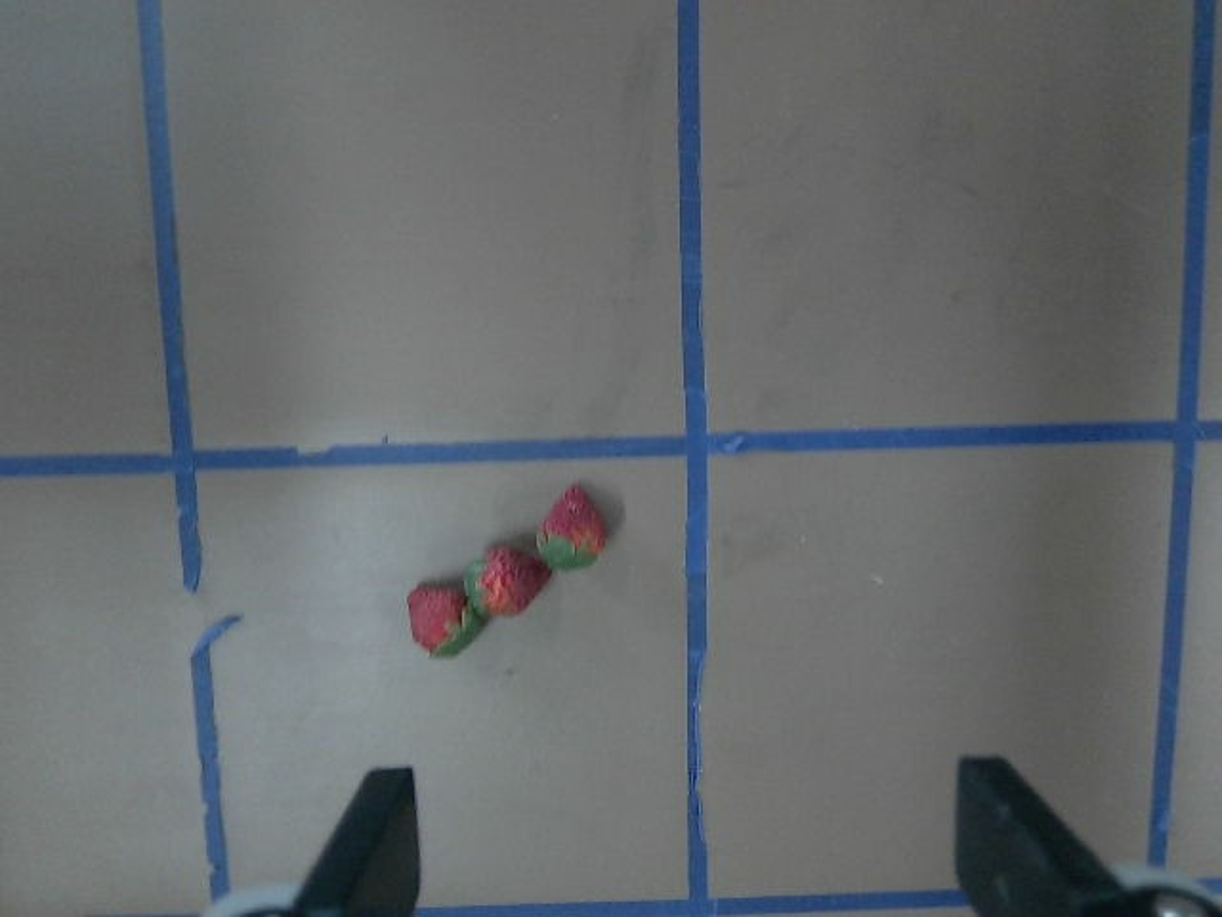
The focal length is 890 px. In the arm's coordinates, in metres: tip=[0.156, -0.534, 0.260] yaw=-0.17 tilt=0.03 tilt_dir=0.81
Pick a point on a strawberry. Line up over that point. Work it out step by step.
Strawberry: at (575, 530)
Where the gripper would land: (634, 538)
Error right in the image ≈ -0.028 m
Error up in the image ≈ 0.008 m
Image right, in the arm's axes = (cos(yaw), sin(yaw)) = (cos(-0.17), sin(-0.17)) = (0.986, -0.169)
Image up, in the arm's axes = (-sin(yaw), cos(yaw)) = (0.169, 0.986)
Move = error right × image right + error up × image up = -0.028 × (0.986, -0.169) + 0.008 × (0.169, 0.986) = (-0.026, 0.013) m
Goal = tip + move = (0.156, -0.534) + (-0.026, 0.013) = (0.130, -0.521) m
Distance to move = √((-0.026)² + 0.013²) = 0.029 m
Lined up to begin with (within 0.02 m)? 0.029 ≥ 0.02, so no
